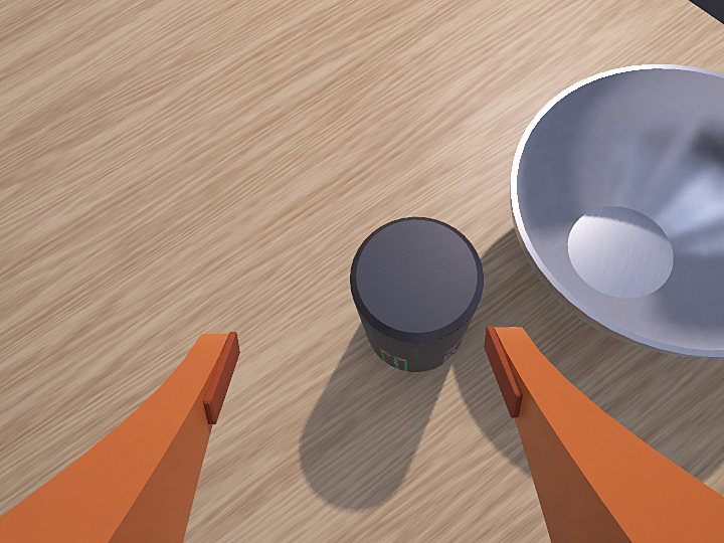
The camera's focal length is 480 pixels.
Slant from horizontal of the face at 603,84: 81 degrees
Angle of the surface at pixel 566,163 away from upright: 38 degrees
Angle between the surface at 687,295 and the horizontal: 46 degrees
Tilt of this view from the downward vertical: 21 degrees
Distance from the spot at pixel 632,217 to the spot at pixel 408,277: 0.222 m
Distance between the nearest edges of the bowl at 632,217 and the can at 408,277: 0.032 m
